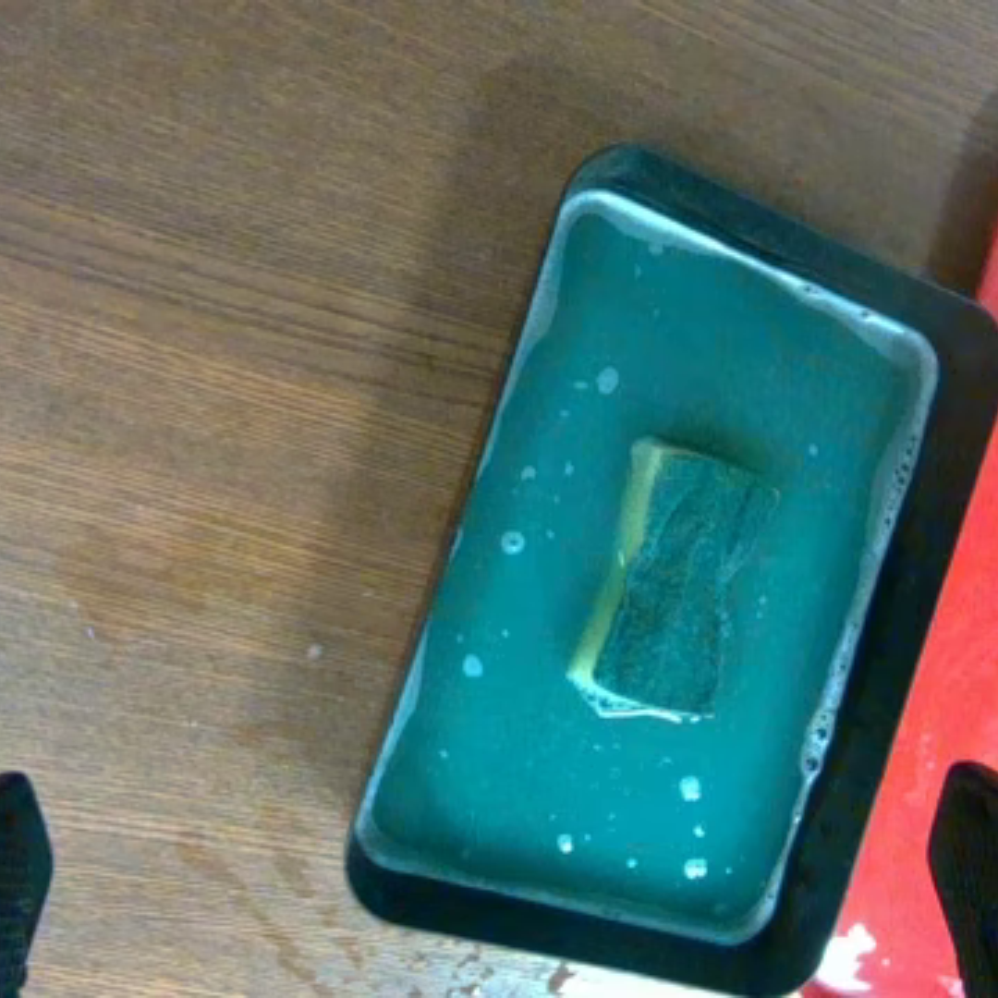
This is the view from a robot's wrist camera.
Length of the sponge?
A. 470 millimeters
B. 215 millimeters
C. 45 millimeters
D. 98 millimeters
D.
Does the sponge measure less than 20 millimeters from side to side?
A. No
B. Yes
A.
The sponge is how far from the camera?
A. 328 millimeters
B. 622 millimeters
A.
